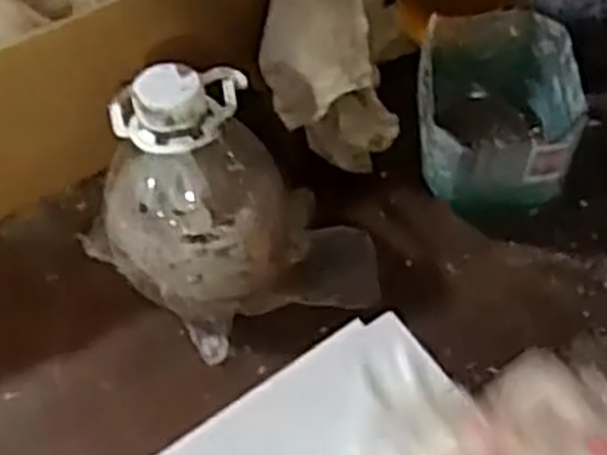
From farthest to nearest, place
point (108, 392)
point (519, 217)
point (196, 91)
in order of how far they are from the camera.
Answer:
point (519, 217)
point (108, 392)
point (196, 91)

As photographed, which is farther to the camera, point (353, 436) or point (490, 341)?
point (490, 341)

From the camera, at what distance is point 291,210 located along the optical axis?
49.1 centimetres

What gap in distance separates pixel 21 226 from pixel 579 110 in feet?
0.99

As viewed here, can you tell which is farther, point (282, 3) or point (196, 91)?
point (282, 3)

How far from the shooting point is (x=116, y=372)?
0.47 metres

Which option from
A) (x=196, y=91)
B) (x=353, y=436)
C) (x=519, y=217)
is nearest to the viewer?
(x=353, y=436)

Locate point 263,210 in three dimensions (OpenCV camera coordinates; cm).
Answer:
(-1.9, -0.8, 44.4)

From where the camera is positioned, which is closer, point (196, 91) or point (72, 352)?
point (196, 91)

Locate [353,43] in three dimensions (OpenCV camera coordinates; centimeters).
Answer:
(2.6, -9.5, 48.7)

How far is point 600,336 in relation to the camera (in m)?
0.47

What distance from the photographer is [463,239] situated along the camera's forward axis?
1.654 feet

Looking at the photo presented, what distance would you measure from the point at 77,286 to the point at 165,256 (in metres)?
0.09

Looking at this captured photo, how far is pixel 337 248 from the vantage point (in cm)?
48.1

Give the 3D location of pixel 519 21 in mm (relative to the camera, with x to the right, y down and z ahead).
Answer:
(118, -113, 510)

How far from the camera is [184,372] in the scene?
1.527ft

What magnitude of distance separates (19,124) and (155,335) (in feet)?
0.45

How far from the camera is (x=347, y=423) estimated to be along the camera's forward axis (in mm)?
359

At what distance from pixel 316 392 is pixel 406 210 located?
0.17 metres

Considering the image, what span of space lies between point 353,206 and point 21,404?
7.89 inches

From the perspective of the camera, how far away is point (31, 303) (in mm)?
494

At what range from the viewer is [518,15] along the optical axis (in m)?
0.51

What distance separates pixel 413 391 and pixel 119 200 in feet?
0.57
